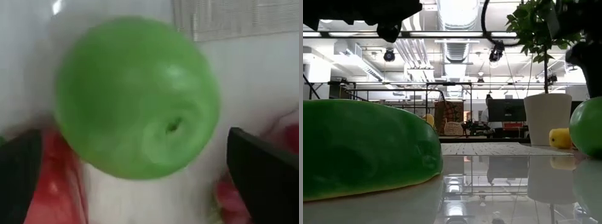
what's the in-plane offset to the green apple near (137, 97) from the tool tip's line
=> Left: 0 cm; up: 2 cm
